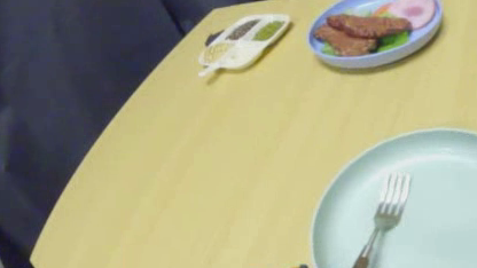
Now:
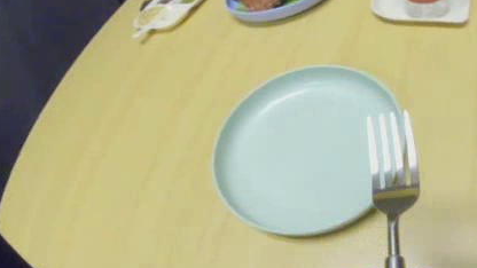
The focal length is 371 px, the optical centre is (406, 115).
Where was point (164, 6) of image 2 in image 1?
[234, 42]
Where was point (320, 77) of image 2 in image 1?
[442, 140]
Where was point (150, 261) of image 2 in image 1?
out of view
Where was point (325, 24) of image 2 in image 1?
[431, 74]
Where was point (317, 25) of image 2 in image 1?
[422, 75]
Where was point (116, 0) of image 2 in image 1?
[177, 32]
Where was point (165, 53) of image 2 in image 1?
[238, 96]
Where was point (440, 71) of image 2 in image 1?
out of view
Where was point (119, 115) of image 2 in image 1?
[182, 165]
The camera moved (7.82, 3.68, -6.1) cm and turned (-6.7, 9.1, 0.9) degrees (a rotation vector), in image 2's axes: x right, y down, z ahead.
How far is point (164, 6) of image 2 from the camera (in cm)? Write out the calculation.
Match in image 1: (234, 42)
Lens distortion: too large to triangulate
Depth ≈ 60.7 cm
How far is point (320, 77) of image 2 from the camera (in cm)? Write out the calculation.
Match in image 1: (442, 140)
Lens distortion: too large to triangulate
Depth ≈ 42.2 cm
